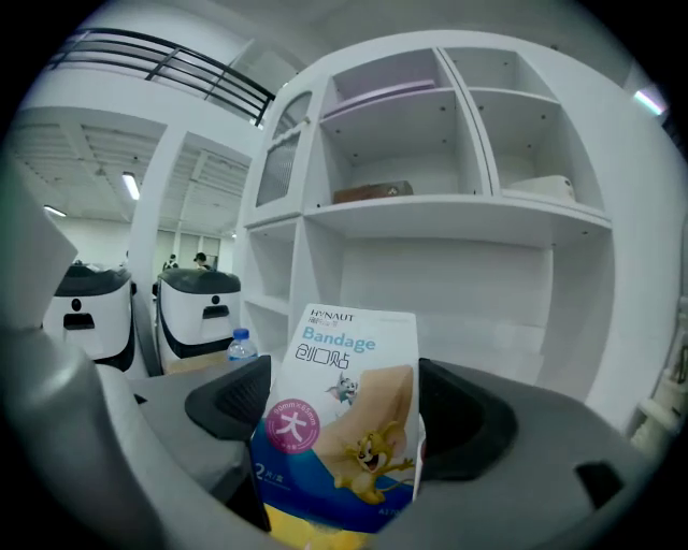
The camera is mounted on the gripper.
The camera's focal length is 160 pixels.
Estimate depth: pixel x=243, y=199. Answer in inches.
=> Somewhere near 56.6 inches.
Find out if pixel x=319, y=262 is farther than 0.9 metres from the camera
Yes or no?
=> No
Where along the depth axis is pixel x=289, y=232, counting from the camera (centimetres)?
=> I'd estimate 51.0 centimetres.
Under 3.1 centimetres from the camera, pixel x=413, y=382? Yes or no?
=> No
